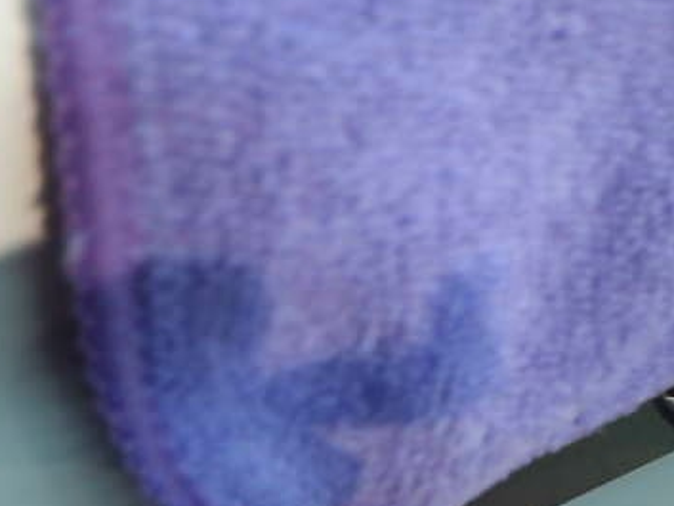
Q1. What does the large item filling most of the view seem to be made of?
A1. Soft, fuzzy fabric

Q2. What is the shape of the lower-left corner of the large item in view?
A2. Rounded

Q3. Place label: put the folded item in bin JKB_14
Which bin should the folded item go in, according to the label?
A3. JKB_14

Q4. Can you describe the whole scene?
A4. A blurry close-up shows a purple, towel-like cloth filling most of the view, with darker blue patches near its lower left. A pinkish-purple band runs along its left edge. Pale and grey-green background shows at the left, and a dark strip is visible at the lower right.

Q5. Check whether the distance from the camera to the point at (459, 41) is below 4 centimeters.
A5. no

